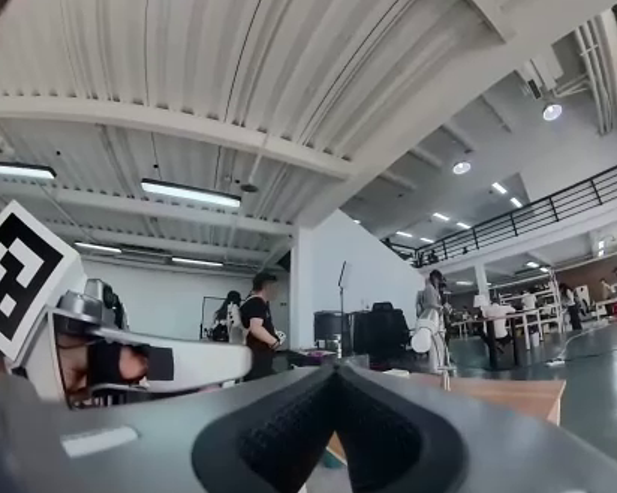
Prompt: Which object has the greater depth, the table @ (512, 397) or the spot at pixel (370, 143)?
A: the table @ (512, 397)
B: the spot at pixel (370, 143)
Response: B

Prompt: Distance, the table @ (512, 397) to the lamp @ (426, 340)?
A: 0.72 m
B: 0.44 m
Response: A

Prompt: Need depth of the lamp @ (426, 340) from the camera.
A: 1.02 m
B: 0.24 m
C: 2.13 m
D: 0.49 m
Response: D

